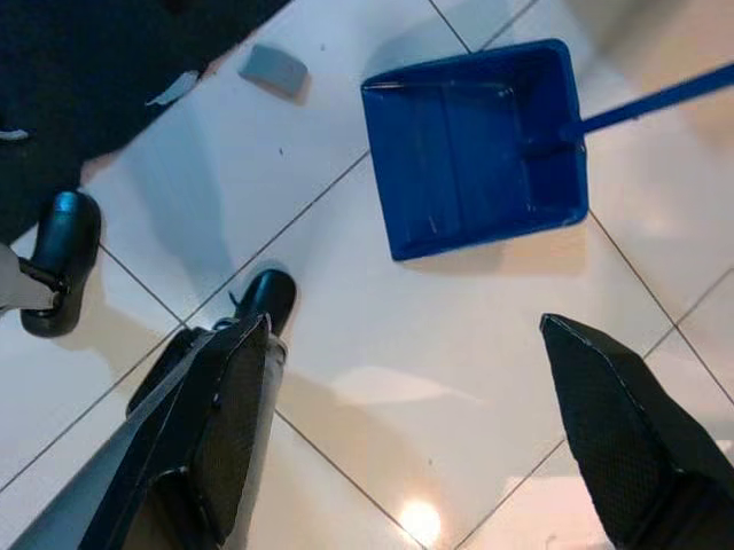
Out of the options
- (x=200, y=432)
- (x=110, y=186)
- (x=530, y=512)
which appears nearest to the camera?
(x=200, y=432)

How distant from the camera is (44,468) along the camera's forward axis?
2.138 feet

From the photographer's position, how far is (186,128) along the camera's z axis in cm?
63.2

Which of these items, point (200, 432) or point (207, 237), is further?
point (207, 237)

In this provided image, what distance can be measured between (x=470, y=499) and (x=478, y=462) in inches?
2.65

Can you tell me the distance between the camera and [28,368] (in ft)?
2.072

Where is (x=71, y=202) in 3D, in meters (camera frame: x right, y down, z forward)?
(-0.385, -0.085, 0.611)

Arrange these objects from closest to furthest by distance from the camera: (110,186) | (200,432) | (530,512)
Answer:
(200,432)
(110,186)
(530,512)

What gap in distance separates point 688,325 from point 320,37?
0.798 m

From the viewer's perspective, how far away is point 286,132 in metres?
0.657

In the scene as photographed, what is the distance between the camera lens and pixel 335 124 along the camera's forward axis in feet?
2.193

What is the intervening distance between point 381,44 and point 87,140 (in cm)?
41.9

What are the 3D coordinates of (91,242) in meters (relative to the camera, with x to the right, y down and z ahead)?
(-0.368, -0.033, 0.625)

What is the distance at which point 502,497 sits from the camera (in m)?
0.811

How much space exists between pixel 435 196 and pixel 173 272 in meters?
0.394

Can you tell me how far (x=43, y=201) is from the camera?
0.610 metres

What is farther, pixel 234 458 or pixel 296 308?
pixel 296 308

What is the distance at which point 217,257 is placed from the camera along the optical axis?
661 mm

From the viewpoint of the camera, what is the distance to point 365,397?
73.7 cm

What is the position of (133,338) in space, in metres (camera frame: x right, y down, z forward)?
(-0.326, 0.100, 0.654)

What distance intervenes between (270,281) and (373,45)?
14.44 inches

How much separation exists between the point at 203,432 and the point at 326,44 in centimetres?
67.4
